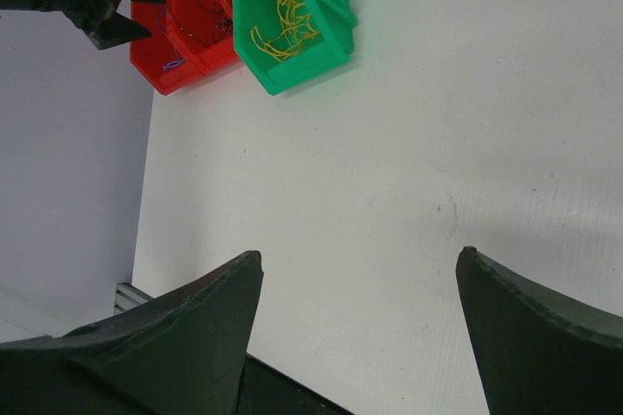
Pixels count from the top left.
L/R offset to the green plastic bin located at (324, 55) from the tips (meters)? Tell me briefly.
Answer: 0.033m left.
In the direction the gripper is pointing, how far off is the green plastic bin located at (324, 55) (meters)? Tell me briefly.
Answer: Around 0.296m forward.
